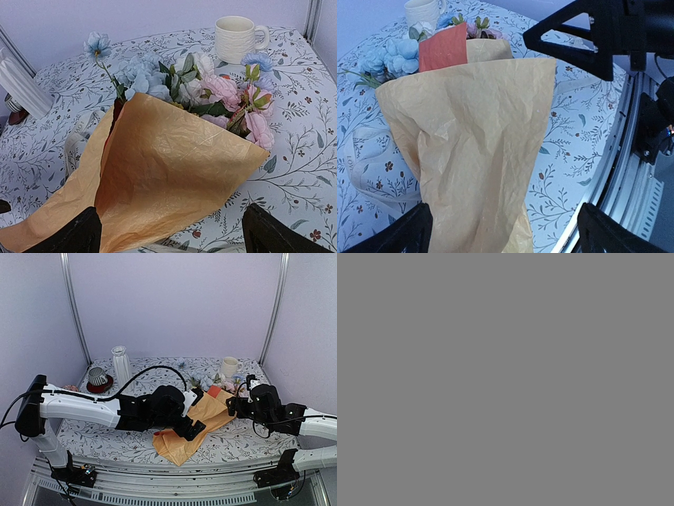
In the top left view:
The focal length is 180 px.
distance camera to the cream mug near x=234, y=37: 32 cm
depth of the flowers near x=218, y=87: 25 cm
further back: the bouquet near x=174, y=173 or the surface at x=202, y=73: The surface at x=202, y=73
the surface at x=142, y=138 range from camera: 23 cm
closer to camera (the surface at x=225, y=134 vs the table near x=310, y=132): The surface at x=225, y=134
range to the surface at x=220, y=28: 33 cm
